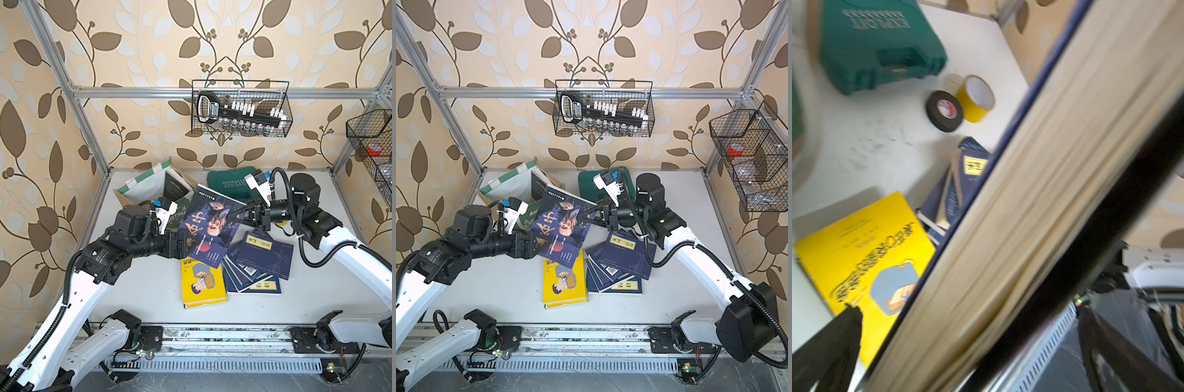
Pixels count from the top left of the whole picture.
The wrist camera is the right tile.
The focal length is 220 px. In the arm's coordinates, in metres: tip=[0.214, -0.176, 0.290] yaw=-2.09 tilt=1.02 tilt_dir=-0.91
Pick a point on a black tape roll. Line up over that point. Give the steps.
Black tape roll: at (943, 110)
Going straight down, the gripper lands at: (871, 310)
Gap right in the image ~ 0.084 m
Gap up in the image ~ 0.359 m
Image right, in the arm's axes = (cos(yaw), sin(yaw)) = (cos(-2.09), sin(-2.09)) = (-0.496, -0.868)
Image up, in the arm's axes = (-sin(yaw), cos(yaw)) = (0.868, -0.496)
Move = gap right * image right + gap up * image up = 0.084 * (-0.496, -0.868) + 0.359 * (0.868, -0.496) = (0.270, -0.251) m
Goal = tip + move = (0.214, -0.176) + (0.270, -0.251) = (0.484, -0.427) m
Distance to move = sqrt(0.270**2 + (-0.251)**2) = 0.369 m
Already lined up (within 0.02 m)? 0.369 >= 0.02, so no
